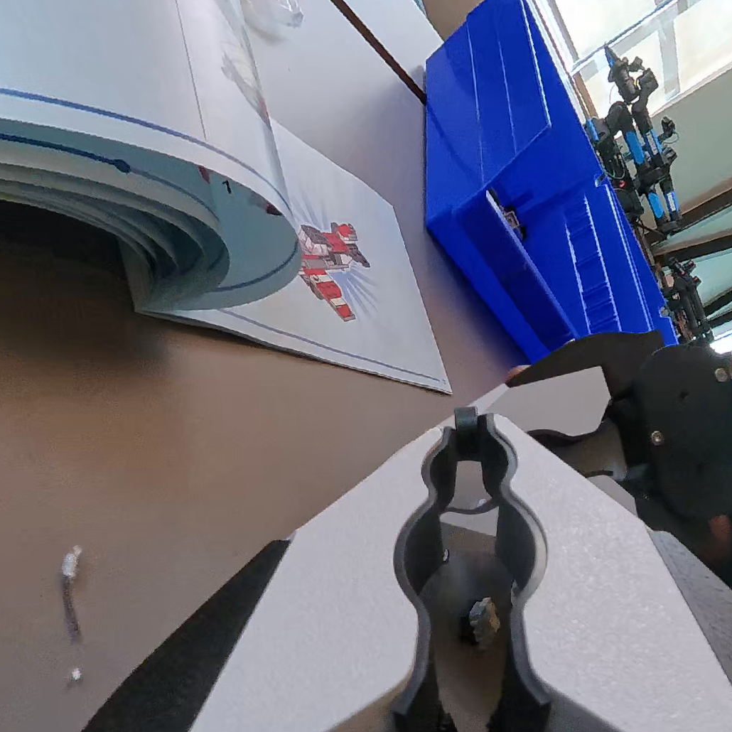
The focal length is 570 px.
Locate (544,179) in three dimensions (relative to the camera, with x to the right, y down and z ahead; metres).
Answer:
(0.207, -0.198, 0.670)

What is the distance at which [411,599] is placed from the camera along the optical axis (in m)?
0.08

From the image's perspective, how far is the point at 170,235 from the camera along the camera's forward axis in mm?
173

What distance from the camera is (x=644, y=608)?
0.230ft

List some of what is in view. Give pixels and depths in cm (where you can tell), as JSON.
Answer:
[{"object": "small black tyre ring", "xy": [469, 421]}, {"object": "blue bin", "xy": [512, 219]}, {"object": "tiny grey wheel hub", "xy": [479, 618], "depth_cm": 23.8}]

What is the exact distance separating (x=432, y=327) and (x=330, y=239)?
89 millimetres

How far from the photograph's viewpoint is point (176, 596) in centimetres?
15.3

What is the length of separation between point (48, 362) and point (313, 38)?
313 mm

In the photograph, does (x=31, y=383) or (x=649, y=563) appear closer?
(x=649, y=563)

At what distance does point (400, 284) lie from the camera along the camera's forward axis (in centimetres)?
35.1

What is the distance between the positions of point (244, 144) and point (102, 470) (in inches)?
3.53

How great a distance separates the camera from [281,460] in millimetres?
208

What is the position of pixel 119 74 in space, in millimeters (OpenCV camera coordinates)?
(-49, -58, 151)

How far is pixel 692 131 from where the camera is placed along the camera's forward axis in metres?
4.44

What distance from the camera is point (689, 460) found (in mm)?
207

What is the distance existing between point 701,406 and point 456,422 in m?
0.14
